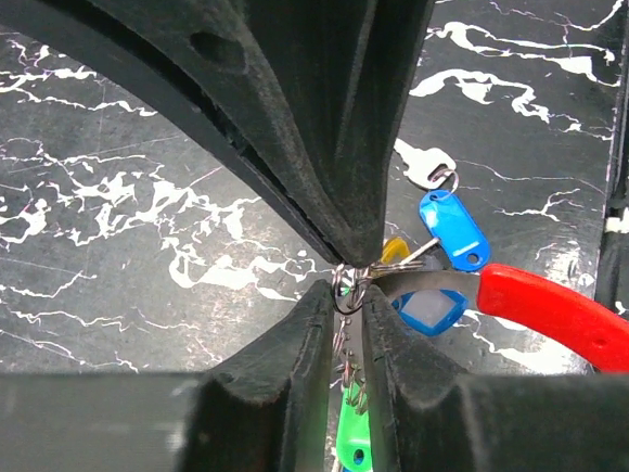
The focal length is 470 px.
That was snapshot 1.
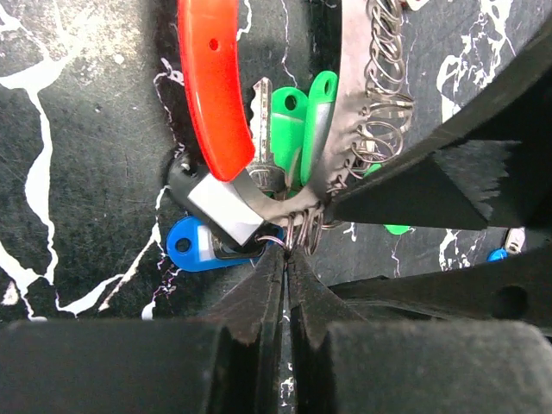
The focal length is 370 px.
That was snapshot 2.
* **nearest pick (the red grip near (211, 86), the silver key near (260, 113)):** the red grip
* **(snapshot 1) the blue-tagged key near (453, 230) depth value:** 23 cm
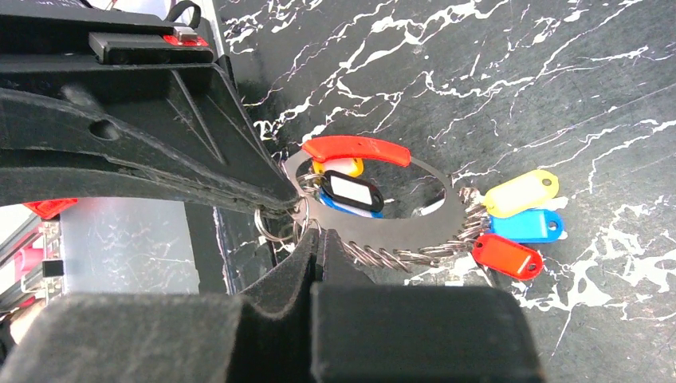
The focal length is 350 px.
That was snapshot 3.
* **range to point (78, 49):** 14 cm
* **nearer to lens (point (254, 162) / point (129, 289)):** point (254, 162)
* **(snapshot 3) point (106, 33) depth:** 14 cm
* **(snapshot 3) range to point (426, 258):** 20 cm
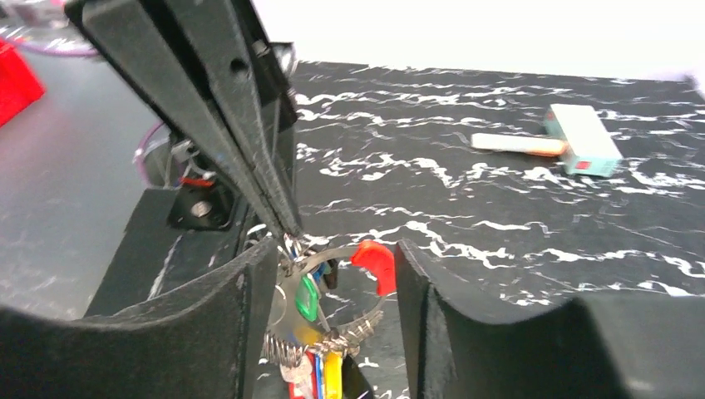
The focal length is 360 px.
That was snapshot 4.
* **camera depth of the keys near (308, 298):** 18 cm
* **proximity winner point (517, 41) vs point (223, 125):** point (223, 125)
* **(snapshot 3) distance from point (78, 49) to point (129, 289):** 46 cm
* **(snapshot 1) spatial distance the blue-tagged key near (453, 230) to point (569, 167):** 7 cm
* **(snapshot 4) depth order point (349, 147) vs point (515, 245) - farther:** point (349, 147)
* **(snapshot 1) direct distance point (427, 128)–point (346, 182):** 17 cm
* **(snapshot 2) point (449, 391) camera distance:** 3 cm
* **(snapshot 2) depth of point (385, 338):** 3 cm
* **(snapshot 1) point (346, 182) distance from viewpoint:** 11 cm
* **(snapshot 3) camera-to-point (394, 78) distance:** 30 cm
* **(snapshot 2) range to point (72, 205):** 12 cm
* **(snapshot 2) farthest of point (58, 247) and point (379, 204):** point (379, 204)
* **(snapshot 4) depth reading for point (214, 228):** 39 cm
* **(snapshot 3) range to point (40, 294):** 65 cm
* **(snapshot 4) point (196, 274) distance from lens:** 36 cm
